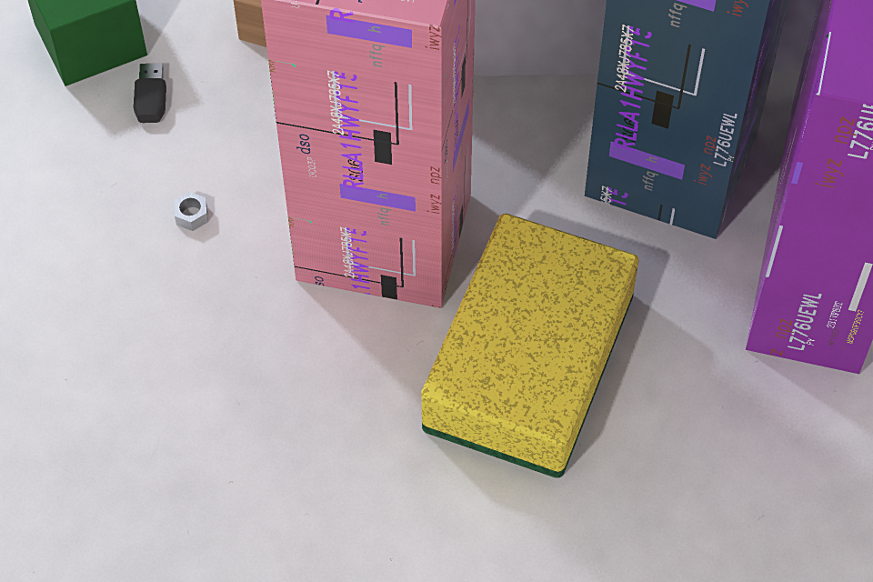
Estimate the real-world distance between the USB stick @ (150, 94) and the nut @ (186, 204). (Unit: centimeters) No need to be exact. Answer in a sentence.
The estimated distance from the nut @ (186, 204) to the USB stick @ (150, 94) is 7 centimeters.
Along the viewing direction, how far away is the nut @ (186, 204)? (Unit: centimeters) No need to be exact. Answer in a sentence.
The nut @ (186, 204) lies at roughly 96 centimeters from the camera.
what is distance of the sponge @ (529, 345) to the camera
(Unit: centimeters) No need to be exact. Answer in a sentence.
The estimated depth of the sponge @ (529, 345) from the camera is 88 centimeters.
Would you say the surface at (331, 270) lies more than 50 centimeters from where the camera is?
yes
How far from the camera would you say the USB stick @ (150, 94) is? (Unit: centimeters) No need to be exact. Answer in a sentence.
By my estimate, the USB stick @ (150, 94) is 99 centimeters from the camera.
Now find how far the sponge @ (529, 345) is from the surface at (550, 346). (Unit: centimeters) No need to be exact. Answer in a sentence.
Measured in 3D, the distance from the surface at (550, 346) to the sponge @ (529, 345) is 1 centimeter.
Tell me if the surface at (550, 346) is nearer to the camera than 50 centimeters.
no
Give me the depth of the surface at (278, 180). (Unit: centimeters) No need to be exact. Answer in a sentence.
The range from the camera to the surface at (278, 180) is 97 centimeters.
